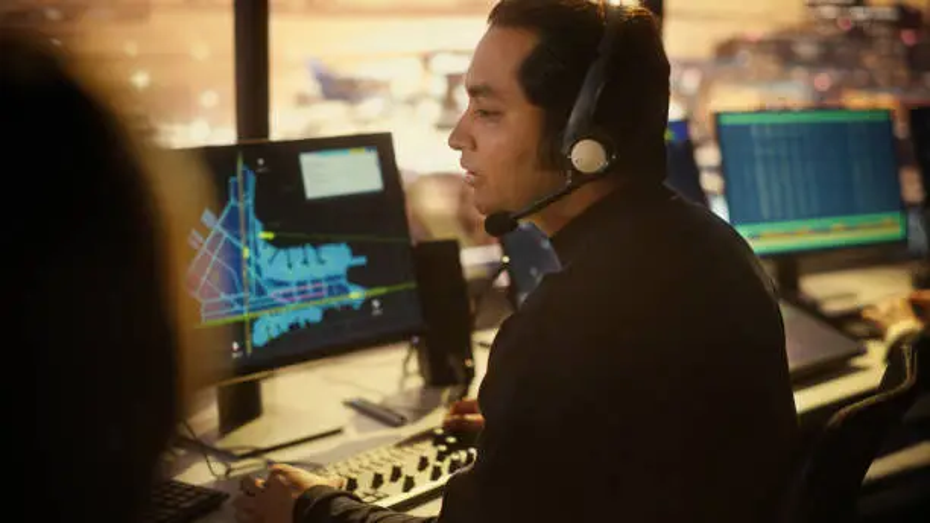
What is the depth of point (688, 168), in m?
2.330
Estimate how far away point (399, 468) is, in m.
1.479
